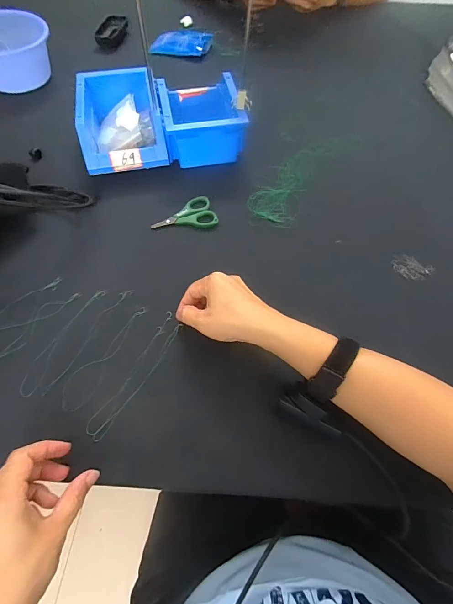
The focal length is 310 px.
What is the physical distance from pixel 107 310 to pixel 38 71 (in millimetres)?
577

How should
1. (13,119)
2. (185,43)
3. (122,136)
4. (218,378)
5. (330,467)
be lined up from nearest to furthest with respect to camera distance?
(330,467) → (218,378) → (122,136) → (13,119) → (185,43)

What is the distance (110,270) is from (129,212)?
0.381 ft

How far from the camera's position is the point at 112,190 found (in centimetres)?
50.5

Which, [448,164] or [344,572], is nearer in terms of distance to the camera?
[344,572]

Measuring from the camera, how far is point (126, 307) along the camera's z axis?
398mm

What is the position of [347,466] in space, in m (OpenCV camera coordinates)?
(0.126, 0.172, 0.320)

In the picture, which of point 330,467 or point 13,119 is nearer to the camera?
point 330,467

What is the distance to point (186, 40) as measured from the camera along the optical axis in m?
0.70

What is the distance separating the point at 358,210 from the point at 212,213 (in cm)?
40.4

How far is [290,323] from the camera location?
11.74 inches

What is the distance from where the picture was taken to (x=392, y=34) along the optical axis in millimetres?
784

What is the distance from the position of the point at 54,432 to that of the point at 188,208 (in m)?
0.35

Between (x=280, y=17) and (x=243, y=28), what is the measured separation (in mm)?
101

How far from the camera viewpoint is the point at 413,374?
10.59 inches

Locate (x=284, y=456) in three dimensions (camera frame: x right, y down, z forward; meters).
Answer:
(0.065, 0.172, 0.343)

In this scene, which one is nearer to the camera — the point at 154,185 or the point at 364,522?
the point at 364,522

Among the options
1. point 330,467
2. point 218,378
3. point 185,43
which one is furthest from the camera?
point 185,43

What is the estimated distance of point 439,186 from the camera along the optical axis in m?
0.60

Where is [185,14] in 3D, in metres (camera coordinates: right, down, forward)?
(-0.103, -0.722, 0.770)

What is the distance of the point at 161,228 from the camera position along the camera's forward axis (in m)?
0.47

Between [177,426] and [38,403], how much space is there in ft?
0.52

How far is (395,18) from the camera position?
779 mm
